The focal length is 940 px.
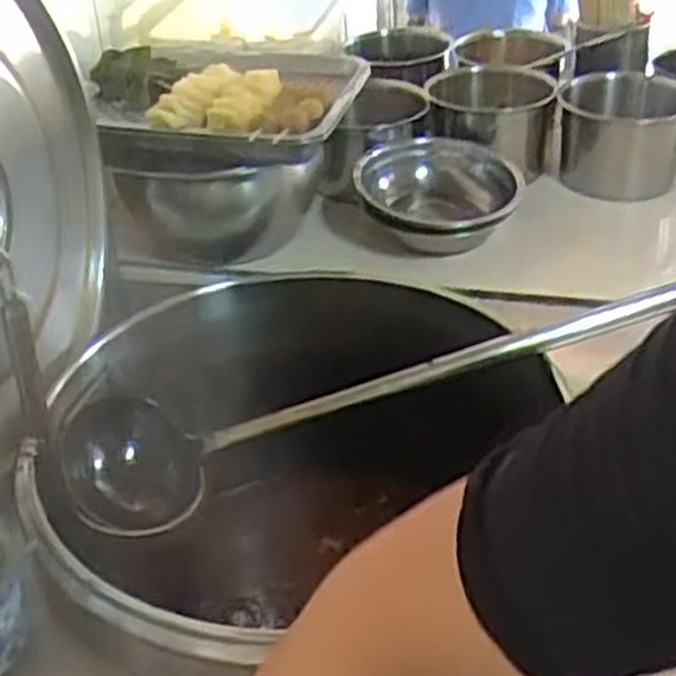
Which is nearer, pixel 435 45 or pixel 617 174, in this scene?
pixel 617 174

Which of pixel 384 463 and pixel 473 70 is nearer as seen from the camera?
pixel 384 463

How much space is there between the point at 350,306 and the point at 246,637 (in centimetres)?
44.0

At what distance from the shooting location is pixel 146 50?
3.879ft

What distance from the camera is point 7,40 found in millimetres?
774

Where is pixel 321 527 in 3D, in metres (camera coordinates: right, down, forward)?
(-0.019, 0.218, 1.098)

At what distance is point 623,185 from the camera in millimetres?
1309

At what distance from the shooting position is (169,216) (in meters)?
1.10

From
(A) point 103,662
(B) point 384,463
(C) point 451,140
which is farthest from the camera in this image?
(C) point 451,140

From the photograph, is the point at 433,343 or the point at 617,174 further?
the point at 617,174

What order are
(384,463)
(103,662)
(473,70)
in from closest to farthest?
(103,662) → (384,463) → (473,70)

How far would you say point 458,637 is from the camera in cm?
40.7

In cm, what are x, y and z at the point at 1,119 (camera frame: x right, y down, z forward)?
(-31.0, -20.2, 84.7)

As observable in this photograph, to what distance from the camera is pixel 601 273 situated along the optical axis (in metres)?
1.26

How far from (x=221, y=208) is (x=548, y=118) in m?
0.53

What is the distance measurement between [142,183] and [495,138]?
519 millimetres

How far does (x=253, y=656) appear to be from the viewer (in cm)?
62.5

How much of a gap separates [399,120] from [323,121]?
0.26m

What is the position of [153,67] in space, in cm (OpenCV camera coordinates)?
(-22.3, -32.8, 111.6)

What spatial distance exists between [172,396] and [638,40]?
0.97 m

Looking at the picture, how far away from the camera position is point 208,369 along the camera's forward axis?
98.1 cm

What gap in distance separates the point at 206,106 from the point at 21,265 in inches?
10.74

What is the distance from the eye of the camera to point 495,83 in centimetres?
142.3
